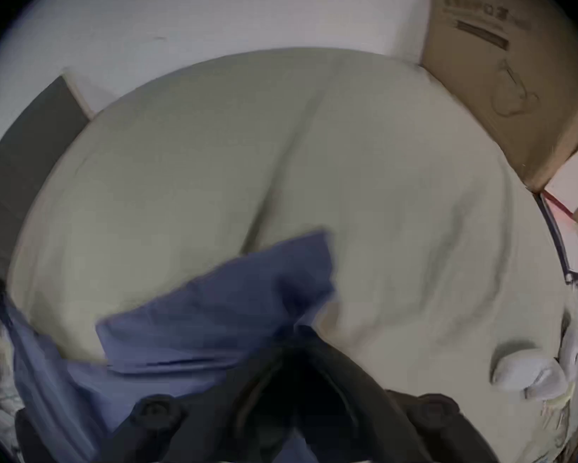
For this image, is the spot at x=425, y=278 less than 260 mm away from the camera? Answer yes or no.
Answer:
Yes
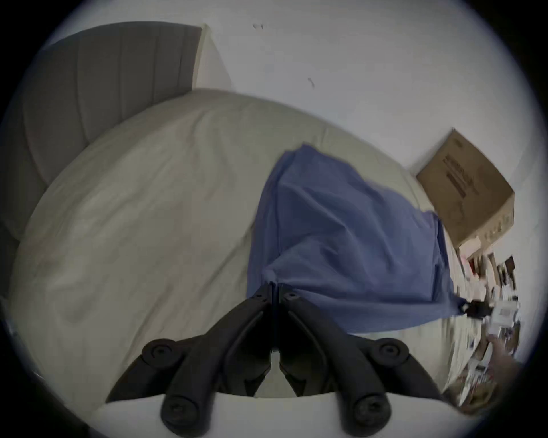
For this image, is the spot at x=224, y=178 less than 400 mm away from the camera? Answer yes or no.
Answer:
Yes
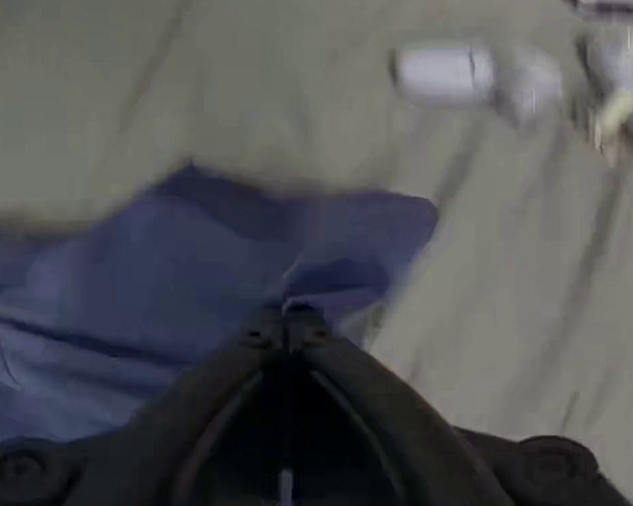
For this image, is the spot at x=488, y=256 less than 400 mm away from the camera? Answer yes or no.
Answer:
Yes
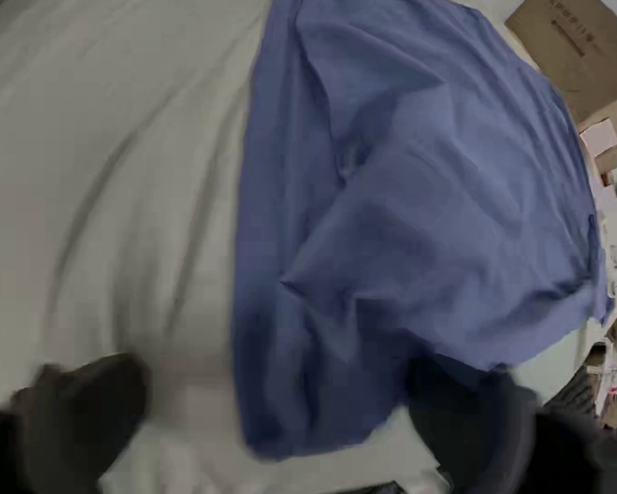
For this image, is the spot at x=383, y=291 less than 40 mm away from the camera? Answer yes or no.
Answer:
No
